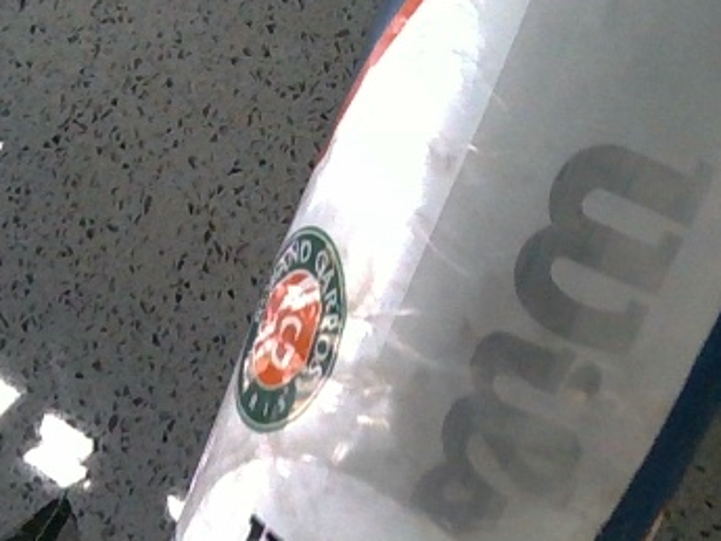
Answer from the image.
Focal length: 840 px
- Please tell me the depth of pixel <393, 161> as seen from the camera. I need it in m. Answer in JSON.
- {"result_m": 0.103}
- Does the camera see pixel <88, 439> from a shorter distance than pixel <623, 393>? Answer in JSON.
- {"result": false}
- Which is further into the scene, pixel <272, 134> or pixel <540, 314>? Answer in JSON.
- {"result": "pixel <272, 134>"}
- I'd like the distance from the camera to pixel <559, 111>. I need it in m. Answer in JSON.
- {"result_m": 0.093}
